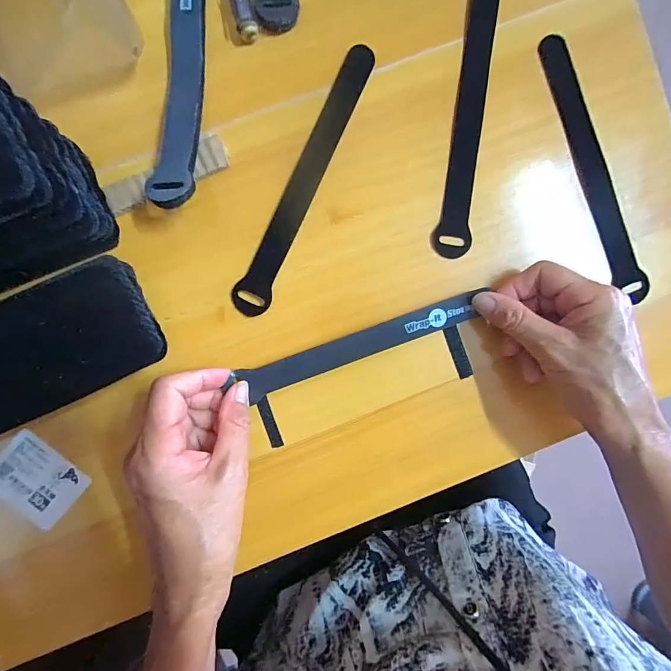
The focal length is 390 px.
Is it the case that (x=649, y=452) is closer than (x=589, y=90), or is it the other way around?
(x=649, y=452)

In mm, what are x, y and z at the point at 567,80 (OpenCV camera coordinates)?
(167, -183, 278)

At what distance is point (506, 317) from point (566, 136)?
146 mm

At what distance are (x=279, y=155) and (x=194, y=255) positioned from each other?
0.300 feet

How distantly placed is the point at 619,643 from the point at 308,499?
198 millimetres

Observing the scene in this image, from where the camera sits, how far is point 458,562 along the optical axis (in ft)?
0.948

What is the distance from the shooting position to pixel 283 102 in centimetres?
27.6

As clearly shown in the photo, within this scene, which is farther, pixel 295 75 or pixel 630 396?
pixel 295 75

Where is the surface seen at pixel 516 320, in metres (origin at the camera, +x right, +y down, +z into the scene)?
(0.117, -0.009, 0.249)

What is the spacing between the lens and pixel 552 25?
0.275 meters

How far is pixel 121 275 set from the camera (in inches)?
9.88

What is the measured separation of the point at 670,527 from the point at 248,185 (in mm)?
353

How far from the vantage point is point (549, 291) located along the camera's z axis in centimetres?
25.4

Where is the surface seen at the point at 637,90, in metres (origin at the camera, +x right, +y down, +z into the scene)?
(0.213, -0.173, 0.271)

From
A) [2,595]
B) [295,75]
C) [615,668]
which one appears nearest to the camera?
[615,668]

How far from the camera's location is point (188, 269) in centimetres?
27.9

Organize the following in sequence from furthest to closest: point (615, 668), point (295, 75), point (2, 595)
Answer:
1. point (2, 595)
2. point (295, 75)
3. point (615, 668)

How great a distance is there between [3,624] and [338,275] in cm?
51.4

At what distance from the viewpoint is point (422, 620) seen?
276 millimetres

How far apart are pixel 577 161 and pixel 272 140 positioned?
8.69 inches

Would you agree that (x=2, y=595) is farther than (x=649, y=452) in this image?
Yes

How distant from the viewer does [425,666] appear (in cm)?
23.4

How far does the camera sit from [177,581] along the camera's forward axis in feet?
0.699
